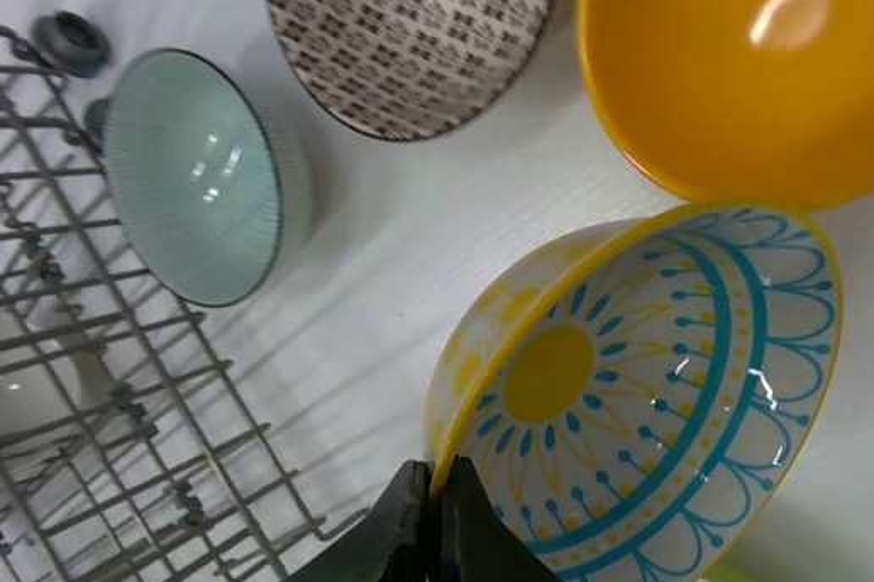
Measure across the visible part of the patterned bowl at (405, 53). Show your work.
Actual size ≈ 8.8 cm
Opposite edges: (287, 55), (531, 55)
Apparent size = 531 - 287 = 244 px
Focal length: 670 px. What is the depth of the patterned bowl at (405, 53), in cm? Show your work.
Distance = focal length · actual size / apparent size = 670 · 8.8 / 244 = 24.2 cm
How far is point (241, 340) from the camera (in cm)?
38.7
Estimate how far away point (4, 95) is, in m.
0.370
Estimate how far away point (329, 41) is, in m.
0.246
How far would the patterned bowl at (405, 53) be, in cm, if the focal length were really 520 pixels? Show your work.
Distance = focal length · actual size / apparent size = 520 · 8.8 / 244 = 18.8 cm
